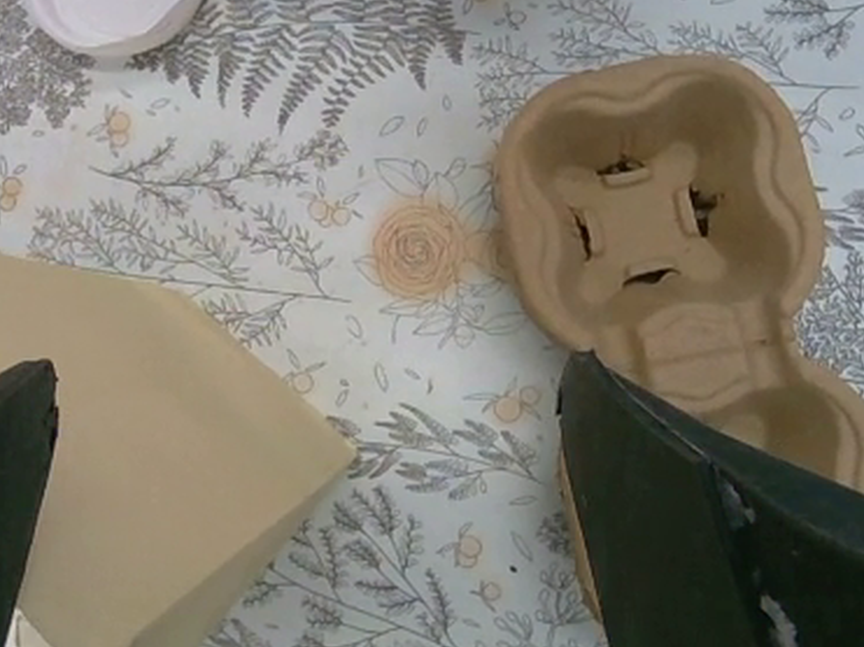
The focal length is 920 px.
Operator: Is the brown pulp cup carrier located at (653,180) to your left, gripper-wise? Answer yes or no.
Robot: No
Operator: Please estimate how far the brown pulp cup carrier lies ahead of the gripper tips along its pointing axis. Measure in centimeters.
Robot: 17.8 cm
